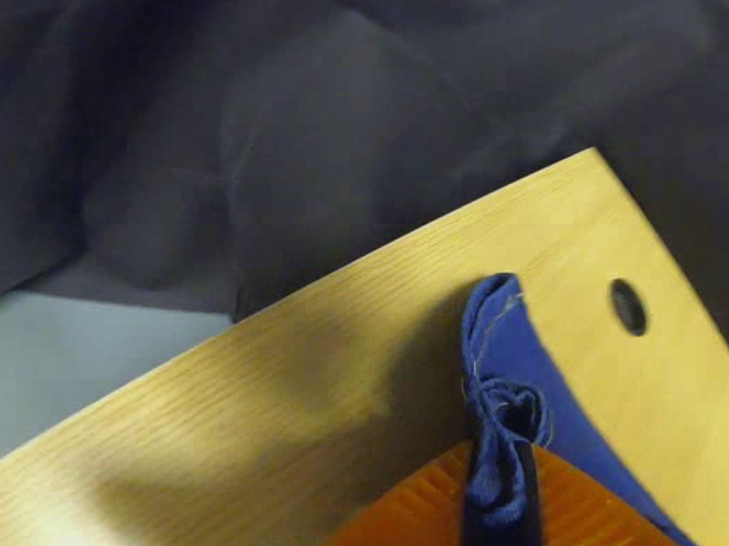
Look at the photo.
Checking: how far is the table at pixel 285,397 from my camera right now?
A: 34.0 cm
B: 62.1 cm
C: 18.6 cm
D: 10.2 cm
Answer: C
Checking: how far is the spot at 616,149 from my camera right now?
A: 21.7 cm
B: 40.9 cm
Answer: B
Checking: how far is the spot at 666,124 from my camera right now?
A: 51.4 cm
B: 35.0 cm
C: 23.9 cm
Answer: B
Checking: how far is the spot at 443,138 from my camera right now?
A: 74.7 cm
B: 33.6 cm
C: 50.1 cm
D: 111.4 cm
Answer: C
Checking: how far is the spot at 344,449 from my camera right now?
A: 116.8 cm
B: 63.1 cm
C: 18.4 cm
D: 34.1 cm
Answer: C
